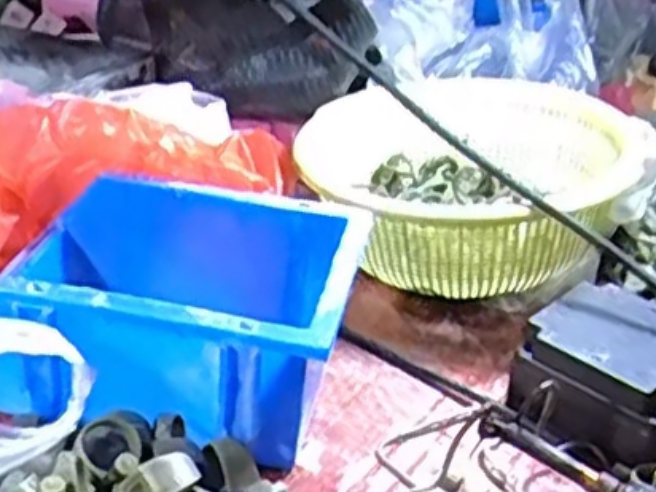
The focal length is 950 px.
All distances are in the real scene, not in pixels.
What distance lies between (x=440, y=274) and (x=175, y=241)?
14.4 centimetres

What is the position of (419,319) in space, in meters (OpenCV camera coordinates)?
(0.052, 0.042, 0.535)

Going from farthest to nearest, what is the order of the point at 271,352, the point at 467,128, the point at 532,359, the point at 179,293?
the point at 467,128 > the point at 179,293 > the point at 532,359 > the point at 271,352

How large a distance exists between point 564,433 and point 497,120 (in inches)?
10.11

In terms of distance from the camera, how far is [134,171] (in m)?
0.484

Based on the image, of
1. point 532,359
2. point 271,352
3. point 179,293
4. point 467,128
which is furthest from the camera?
point 467,128

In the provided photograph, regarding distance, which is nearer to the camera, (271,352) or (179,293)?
(271,352)

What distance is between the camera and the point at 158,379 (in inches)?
15.98

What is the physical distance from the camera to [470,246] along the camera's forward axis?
19.55 inches

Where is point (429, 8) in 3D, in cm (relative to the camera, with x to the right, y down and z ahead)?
(7.8, -18.4, 73.5)

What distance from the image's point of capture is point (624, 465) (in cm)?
43.0

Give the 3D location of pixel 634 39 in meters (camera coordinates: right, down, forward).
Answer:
(0.282, -0.190, 0.869)

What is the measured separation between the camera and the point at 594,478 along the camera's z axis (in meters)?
0.387

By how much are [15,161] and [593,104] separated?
34.1 centimetres

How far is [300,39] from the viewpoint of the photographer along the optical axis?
608mm

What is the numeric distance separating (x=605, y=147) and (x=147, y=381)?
1.040ft

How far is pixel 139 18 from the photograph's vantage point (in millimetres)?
620

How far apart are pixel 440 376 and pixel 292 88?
222 mm

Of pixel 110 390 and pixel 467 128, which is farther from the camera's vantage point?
pixel 467 128

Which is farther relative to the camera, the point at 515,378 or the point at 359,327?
the point at 359,327

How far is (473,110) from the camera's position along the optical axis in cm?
65.3

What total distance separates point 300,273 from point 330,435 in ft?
0.300

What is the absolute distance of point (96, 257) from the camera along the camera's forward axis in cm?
50.5
